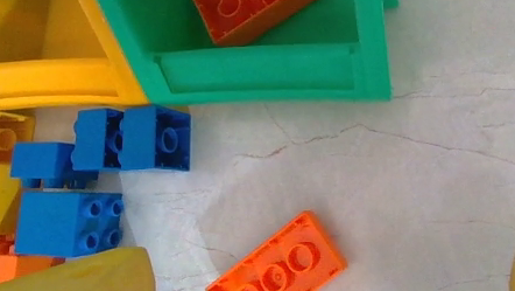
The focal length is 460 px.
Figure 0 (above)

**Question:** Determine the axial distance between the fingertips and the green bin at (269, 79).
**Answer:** Approximately 118 millimetres.

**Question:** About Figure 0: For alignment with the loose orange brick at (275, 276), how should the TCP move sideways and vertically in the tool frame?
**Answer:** Left by 24 millimetres and down by 99 millimetres.

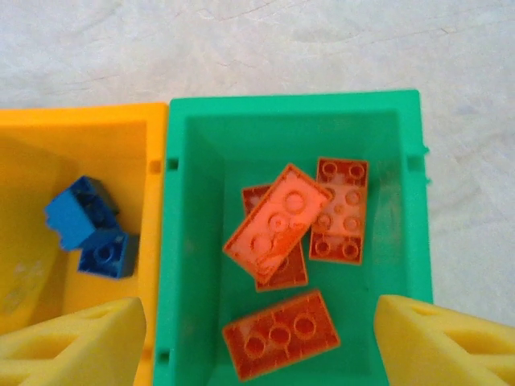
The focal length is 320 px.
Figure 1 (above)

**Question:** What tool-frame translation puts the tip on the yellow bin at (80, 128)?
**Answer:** Left by 99 millimetres, up by 28 millimetres and forward by 105 millimetres.

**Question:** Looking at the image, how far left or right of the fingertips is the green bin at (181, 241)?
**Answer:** Left by 36 millimetres.

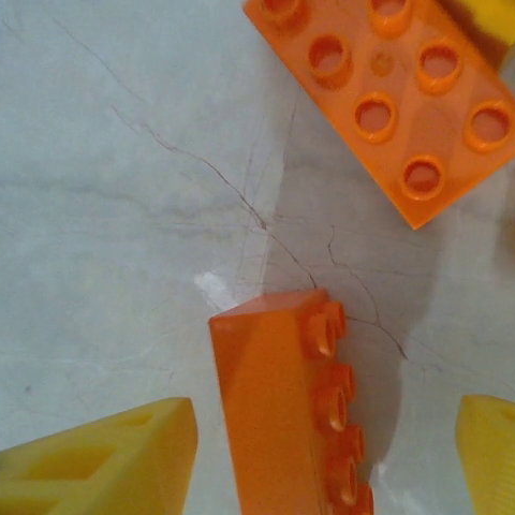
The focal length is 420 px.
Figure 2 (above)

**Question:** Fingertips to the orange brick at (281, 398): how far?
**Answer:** Approximately 14 millimetres.

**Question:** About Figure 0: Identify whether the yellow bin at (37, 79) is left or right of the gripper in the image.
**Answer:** Left.

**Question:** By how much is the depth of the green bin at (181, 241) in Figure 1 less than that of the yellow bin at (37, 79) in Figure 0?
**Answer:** 93 millimetres.

